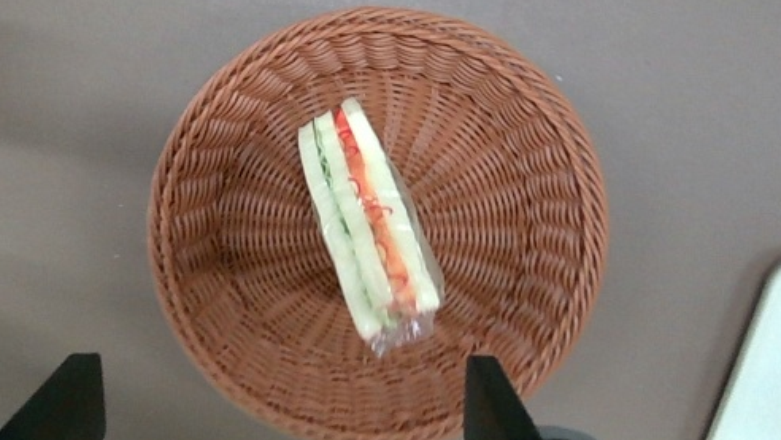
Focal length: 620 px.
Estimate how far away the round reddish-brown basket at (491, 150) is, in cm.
39.7
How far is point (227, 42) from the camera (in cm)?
42.7
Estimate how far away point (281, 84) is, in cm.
40.7
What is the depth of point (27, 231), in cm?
45.1
